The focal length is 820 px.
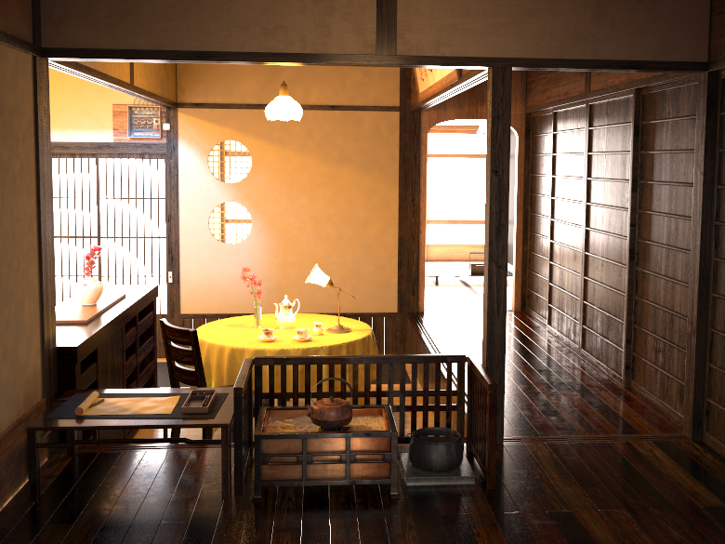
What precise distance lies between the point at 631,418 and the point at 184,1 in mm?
3427

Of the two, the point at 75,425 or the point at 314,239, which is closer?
the point at 75,425

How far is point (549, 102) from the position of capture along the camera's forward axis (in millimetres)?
7225

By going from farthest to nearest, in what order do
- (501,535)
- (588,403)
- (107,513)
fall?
1. (588,403)
2. (107,513)
3. (501,535)

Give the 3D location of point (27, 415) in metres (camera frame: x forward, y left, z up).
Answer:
(3.97, 1.57, -0.67)

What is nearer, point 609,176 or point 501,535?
point 501,535

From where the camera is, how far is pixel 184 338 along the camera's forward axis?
195 inches

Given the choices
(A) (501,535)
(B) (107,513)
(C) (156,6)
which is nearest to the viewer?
(A) (501,535)

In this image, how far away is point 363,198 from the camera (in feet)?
26.7

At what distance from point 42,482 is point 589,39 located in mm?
3466

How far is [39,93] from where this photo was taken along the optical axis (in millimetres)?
4052

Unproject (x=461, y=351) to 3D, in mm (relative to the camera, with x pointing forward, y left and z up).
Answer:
(6598, -793, -638)

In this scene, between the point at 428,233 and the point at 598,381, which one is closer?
the point at 598,381

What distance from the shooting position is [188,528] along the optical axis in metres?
3.46

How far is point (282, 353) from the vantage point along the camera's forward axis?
5.57m

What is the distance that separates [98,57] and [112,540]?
2.27 meters

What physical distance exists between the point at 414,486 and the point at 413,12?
234 centimetres

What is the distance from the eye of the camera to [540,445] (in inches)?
174

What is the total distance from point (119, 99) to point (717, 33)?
18.4 ft

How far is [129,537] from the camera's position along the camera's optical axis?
3.39 meters

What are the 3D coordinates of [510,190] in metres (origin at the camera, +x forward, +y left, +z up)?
(12.17, -2.21, 1.22)

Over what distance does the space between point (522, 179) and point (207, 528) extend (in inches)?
220

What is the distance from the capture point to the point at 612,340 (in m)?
5.81
